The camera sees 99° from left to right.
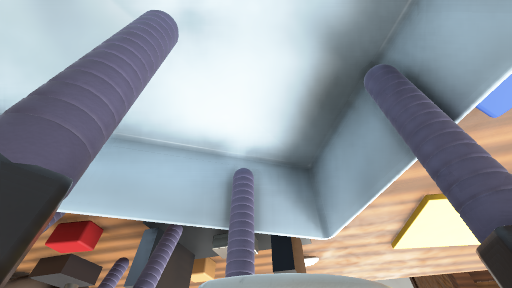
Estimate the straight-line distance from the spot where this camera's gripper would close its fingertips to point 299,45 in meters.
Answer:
0.04

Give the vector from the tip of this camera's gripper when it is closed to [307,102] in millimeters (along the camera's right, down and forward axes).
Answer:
(35, -6, 29)

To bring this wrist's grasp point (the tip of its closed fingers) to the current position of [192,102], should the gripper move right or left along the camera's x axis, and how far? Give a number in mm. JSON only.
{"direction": "left", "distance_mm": 53}

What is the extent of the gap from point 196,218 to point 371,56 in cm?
16.1

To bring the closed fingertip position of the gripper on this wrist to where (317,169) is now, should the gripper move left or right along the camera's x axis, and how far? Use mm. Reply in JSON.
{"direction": "right", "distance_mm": 53}

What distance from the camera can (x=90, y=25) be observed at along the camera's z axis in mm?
131

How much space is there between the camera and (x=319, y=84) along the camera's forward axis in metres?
0.16

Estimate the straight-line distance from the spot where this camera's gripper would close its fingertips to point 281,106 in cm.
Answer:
3.5

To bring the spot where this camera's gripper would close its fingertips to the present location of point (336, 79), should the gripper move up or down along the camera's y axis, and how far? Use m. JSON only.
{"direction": "up", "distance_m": 0.020}

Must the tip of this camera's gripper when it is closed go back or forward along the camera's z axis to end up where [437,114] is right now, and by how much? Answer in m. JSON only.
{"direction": "back", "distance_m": 0.057}

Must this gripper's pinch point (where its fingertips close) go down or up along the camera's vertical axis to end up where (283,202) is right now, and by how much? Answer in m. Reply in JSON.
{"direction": "down", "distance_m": 0.074}

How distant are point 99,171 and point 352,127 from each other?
18.8 cm

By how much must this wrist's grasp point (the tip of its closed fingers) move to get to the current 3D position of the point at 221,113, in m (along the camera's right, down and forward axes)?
(-0.032, 0.001, 0.036)

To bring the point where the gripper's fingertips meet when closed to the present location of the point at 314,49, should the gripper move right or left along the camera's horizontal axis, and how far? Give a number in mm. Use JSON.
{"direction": "right", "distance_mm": 33}

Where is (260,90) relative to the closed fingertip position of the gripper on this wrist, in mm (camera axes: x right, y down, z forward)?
(-1, -14, 22)

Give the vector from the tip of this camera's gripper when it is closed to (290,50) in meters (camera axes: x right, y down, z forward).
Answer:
(0.018, -0.035, 0.003)

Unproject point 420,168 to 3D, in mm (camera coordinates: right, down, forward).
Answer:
(169, 25, 226)

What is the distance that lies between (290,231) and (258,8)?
0.15 m

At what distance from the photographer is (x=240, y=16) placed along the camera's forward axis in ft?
0.42

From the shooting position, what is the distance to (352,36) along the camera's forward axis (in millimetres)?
136
